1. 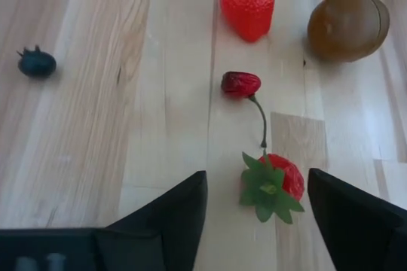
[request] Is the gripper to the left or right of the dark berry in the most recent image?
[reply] right
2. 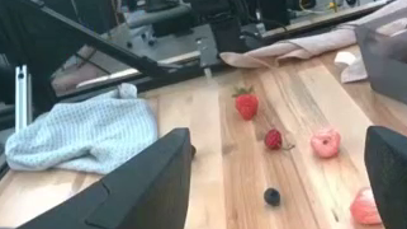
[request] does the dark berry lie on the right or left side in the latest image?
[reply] right
